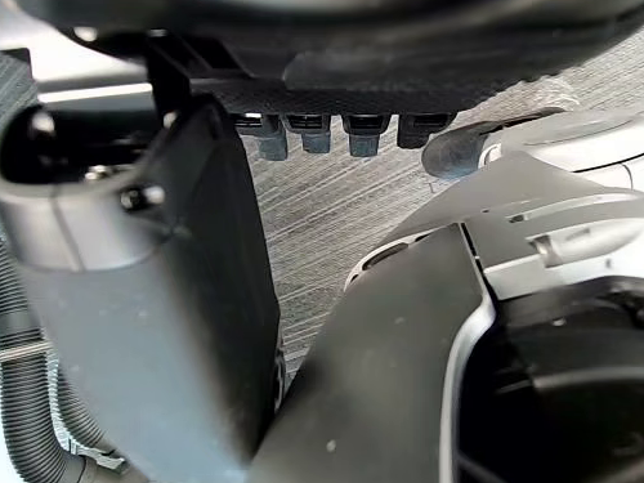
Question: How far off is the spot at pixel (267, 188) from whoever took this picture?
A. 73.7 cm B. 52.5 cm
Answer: A

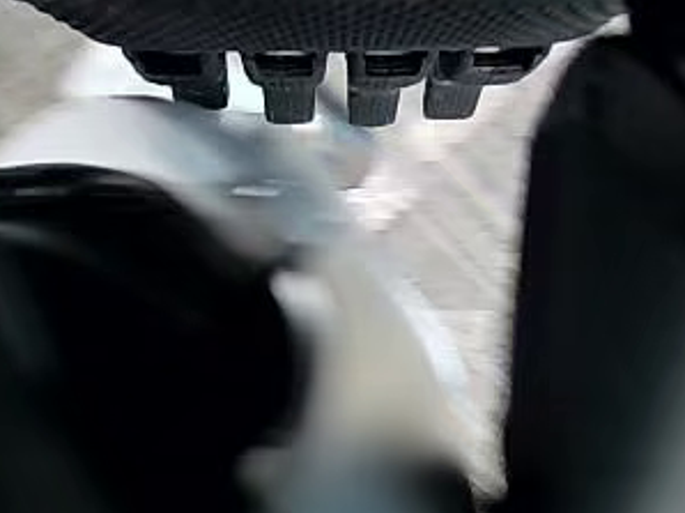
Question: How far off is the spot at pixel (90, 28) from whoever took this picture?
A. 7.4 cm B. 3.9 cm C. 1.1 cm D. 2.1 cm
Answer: A

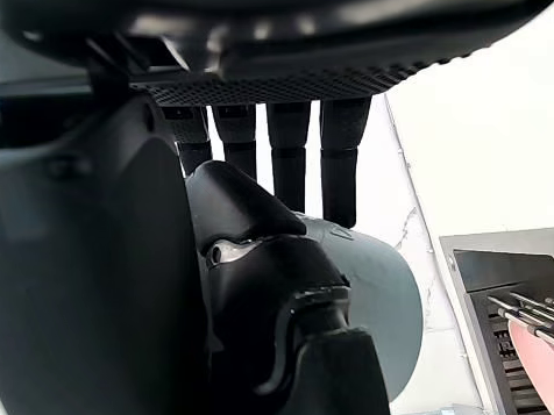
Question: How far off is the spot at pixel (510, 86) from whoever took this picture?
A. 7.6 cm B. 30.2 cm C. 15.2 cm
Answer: B

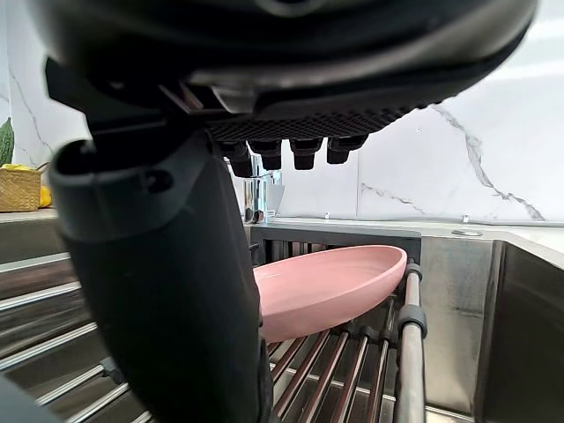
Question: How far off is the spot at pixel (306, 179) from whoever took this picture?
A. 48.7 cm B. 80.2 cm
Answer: A

